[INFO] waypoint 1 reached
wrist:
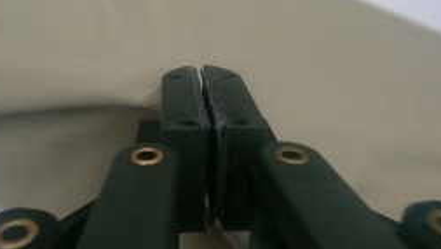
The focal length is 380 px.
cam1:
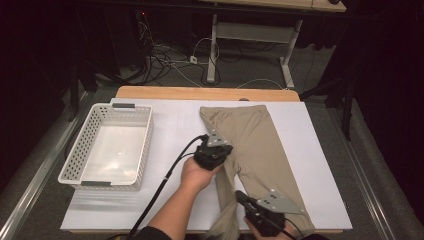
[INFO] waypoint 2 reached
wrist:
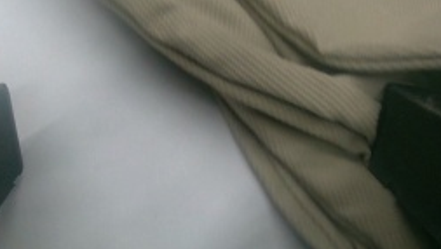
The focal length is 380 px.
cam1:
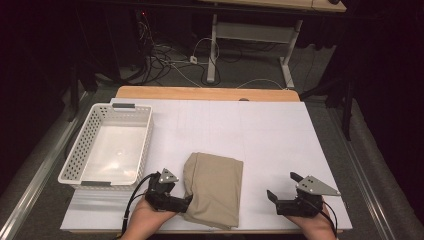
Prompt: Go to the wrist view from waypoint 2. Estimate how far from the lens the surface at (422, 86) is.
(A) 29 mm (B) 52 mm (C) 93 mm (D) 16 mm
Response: (C)

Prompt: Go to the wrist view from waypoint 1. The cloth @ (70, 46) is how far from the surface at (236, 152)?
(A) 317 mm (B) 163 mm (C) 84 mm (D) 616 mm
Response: (B)

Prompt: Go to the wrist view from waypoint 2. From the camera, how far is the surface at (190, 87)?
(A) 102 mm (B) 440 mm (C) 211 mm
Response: (A)

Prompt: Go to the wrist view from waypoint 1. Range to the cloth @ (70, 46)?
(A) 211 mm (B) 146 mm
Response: (A)

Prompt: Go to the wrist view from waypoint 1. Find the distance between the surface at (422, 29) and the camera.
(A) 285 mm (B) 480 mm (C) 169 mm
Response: (A)

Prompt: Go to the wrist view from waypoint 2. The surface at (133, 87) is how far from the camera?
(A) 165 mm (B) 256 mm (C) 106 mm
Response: (C)

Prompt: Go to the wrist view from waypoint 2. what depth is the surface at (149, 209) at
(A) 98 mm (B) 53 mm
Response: (A)

